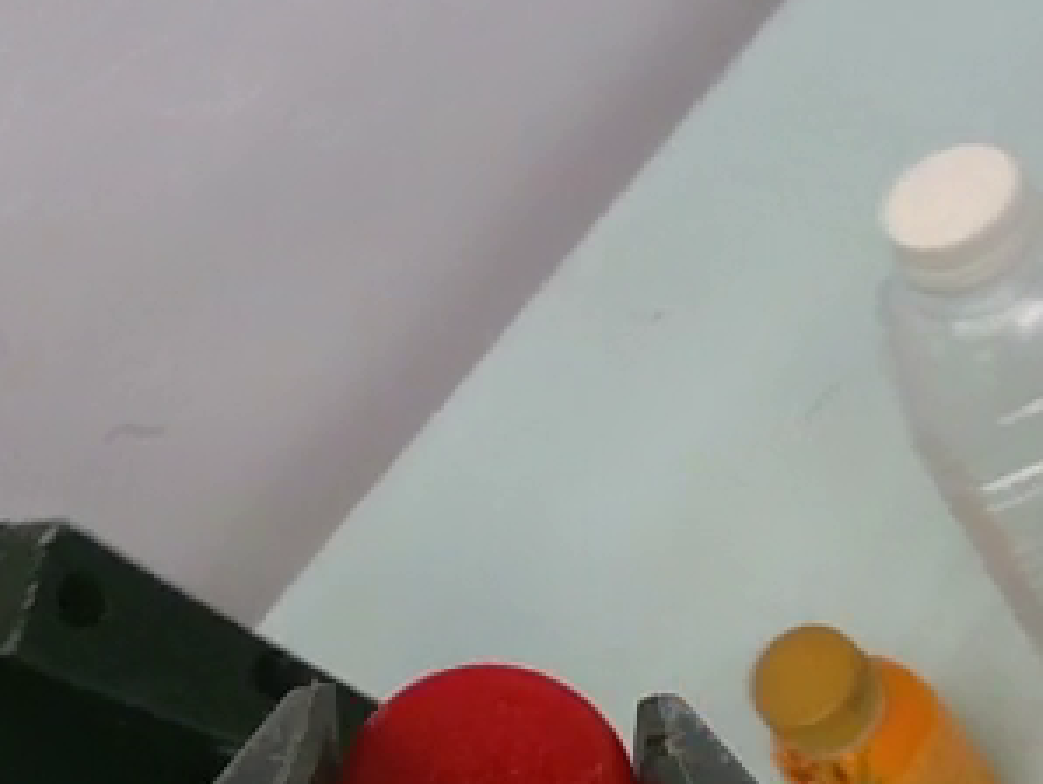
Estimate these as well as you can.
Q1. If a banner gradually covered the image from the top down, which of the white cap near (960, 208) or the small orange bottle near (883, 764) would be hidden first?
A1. the white cap

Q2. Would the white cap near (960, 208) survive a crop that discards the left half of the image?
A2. yes

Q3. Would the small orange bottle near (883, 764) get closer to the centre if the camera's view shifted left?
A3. no

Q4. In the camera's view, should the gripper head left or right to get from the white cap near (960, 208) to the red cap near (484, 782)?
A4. left

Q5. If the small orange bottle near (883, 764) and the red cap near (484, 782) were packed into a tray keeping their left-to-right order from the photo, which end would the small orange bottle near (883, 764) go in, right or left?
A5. right

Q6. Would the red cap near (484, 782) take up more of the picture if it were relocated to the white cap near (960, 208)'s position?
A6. no

